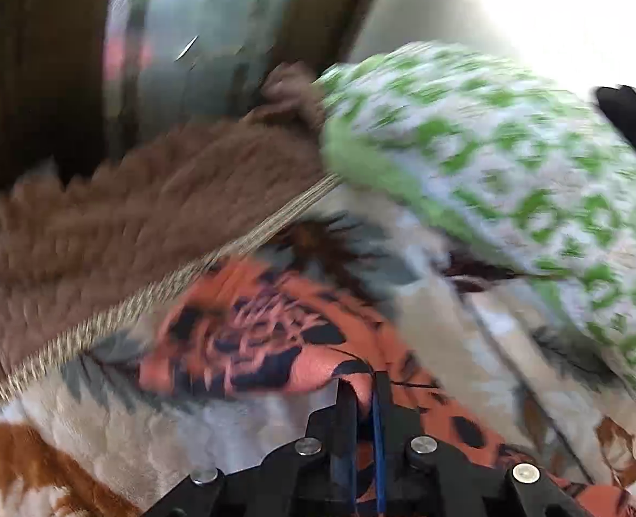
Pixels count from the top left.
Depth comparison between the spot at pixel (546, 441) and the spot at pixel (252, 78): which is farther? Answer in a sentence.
The spot at pixel (252, 78) sits farther back.
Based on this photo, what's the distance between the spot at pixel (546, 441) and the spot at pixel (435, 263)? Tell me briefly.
Best guess: 19.0 centimetres.
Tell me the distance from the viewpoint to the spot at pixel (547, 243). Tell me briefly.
21.6 centimetres or so.
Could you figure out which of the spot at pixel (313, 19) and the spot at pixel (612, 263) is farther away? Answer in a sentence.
My answer is the spot at pixel (313, 19).
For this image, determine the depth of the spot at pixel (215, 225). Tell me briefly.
Roughly 24.3 centimetres.
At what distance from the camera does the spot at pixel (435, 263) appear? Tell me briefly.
Approximately 27.4 centimetres.
